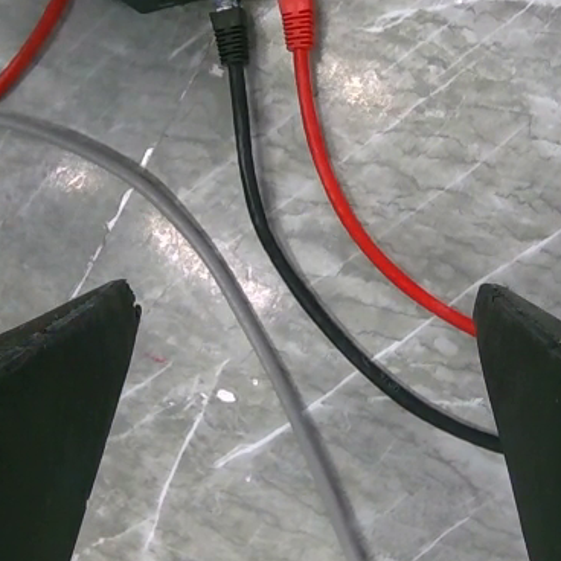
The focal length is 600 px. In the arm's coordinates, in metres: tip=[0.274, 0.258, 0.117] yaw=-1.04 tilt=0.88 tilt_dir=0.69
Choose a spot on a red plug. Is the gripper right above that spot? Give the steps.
Red plug: pixel (298, 5)
Going straight down, the gripper lands at: (362, 265)
Error right in the picture ~ -0.022 m
Error up in the picture ~ 0.105 m
Picture right, in the arm's axes = (cos(yaw), sin(yaw)) = (cos(-1.04), sin(-1.04)) = (0.506, -0.862)
Picture up, in the arm's axes = (-sin(yaw), cos(yaw)) = (0.862, 0.506)
Move = error right * picture right + error up * picture up = -0.022 * (0.506, -0.862) + 0.105 * (0.862, 0.506) = (0.079, 0.072) m
Target = tip + move = (0.274, 0.258) + (0.079, 0.072) = (0.353, 0.330) m
Length of the move = sqrt(0.079**2 + 0.072**2) = 0.107 m
Lined up (within 0.02 m)? 0.107 >= 0.02, so no
